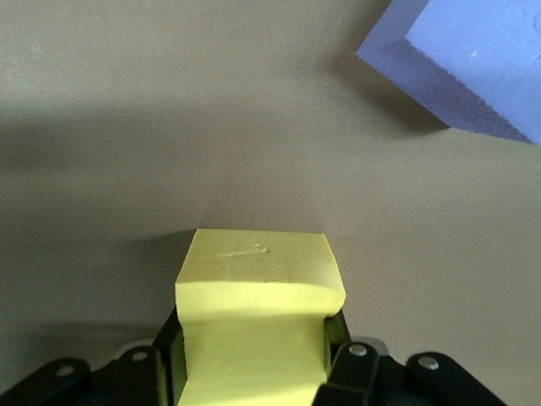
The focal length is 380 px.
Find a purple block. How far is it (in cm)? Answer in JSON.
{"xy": [486, 36], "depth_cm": 11.8}
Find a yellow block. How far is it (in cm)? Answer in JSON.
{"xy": [257, 293], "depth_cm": 13.3}
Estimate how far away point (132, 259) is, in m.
0.187
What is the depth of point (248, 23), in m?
0.168
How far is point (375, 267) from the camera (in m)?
0.198
